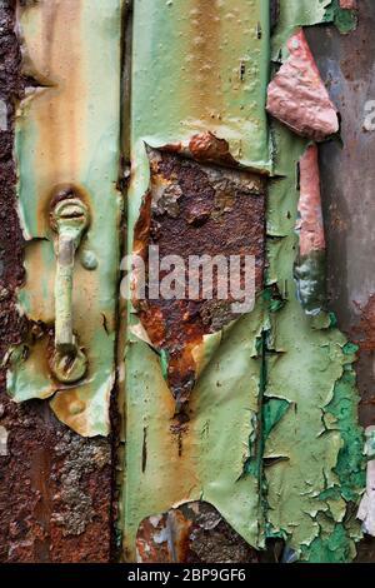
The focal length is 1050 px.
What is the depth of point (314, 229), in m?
0.724
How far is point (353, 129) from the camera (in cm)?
72.6
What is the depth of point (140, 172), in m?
0.723
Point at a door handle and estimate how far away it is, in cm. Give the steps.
Location: (65, 263)
Edges: (65, 383), (70, 190)
Span in the image = √((70 − 65)² + (383 − 190)²) = 193 px
True span ≈ 13.0 cm
Distance from the camera = focal length × true span ÷ span in the image = 1050 × 13.0 ÷ 193 = 70.7 cm
